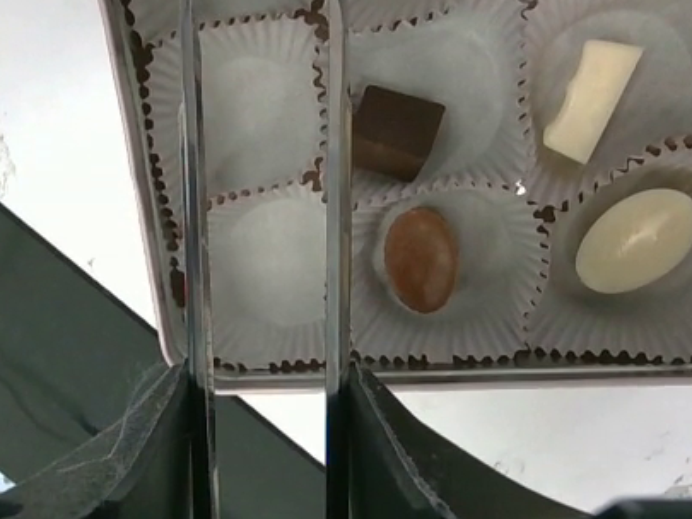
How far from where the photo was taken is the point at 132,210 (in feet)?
0.87

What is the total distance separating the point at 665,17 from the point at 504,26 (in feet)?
0.15

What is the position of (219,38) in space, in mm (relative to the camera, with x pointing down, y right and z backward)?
(-70, -40, -210)

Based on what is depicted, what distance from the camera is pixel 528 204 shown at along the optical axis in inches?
8.36

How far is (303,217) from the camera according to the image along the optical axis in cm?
23.1

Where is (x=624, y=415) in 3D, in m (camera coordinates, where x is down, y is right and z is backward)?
(0.060, 0.105, -0.262)

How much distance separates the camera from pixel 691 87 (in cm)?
20.9

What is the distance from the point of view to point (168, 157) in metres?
0.22

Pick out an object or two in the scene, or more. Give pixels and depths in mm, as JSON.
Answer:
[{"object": "dark square chocolate", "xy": [395, 130], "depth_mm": 217}, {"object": "white bar", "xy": [593, 101], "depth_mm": 209}, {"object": "open tin", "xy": [470, 376], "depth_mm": 217}]

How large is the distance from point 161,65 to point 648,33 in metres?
0.15

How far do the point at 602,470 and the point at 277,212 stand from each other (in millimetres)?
163

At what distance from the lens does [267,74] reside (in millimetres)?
227

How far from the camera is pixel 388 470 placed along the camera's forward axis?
0.09m

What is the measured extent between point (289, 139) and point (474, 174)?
67 mm

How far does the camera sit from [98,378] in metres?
0.28

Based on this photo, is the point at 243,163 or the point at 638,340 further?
the point at 243,163

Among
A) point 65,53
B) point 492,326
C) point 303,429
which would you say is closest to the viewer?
point 492,326

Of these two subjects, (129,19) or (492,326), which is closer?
(129,19)
